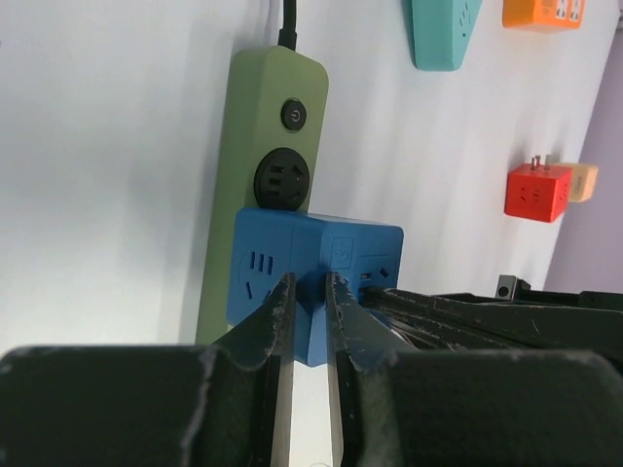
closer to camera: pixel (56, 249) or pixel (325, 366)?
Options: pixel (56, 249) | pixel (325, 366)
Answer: pixel (56, 249)
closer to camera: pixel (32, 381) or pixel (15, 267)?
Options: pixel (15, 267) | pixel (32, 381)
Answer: pixel (32, 381)
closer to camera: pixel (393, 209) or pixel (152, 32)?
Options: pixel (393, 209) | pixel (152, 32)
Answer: pixel (152, 32)
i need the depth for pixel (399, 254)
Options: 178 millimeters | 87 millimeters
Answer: 178 millimeters
